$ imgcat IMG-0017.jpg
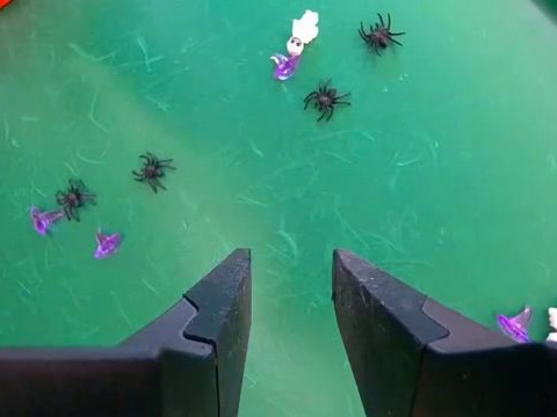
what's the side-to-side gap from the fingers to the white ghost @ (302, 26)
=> The left/right displacement of the white ghost @ (302, 26) relative to the tool tip is 1.8 cm to the right.
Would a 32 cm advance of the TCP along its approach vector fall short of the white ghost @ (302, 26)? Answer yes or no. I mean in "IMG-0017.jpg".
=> no
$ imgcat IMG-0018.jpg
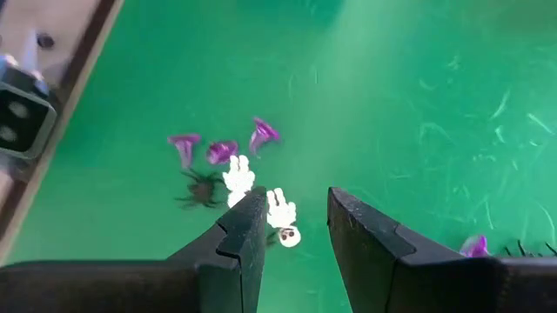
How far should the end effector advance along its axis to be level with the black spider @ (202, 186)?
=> The gripper's remaining advance to be level with the black spider @ (202, 186) is 7.5 cm.
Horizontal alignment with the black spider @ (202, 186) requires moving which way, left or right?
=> The black spider @ (202, 186) lies to the gripper's left.
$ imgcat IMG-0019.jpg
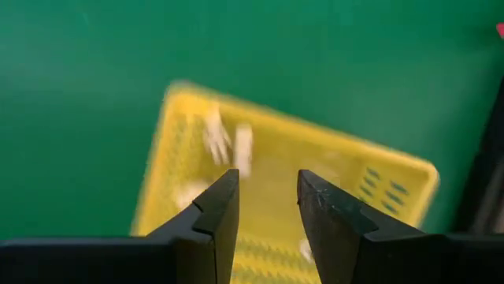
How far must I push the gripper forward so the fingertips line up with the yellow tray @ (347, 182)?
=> Along the gripper's pointing direction, the yellow tray @ (347, 182) lies ahead of the fingertips by 7.6 cm.
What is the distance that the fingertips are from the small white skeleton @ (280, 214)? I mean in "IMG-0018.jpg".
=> Straight-line range from the fingertips to the small white skeleton @ (280, 214): 7.0 cm.
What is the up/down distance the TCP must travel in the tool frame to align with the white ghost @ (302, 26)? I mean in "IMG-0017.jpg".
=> In tool coordinates, the vertical delta from the gripper's pointing axis to the white ghost @ (302, 26) is 8.3 cm up.
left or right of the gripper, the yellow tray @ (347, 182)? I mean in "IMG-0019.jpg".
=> To center on the yellow tray @ (347, 182), the arm must translate right.
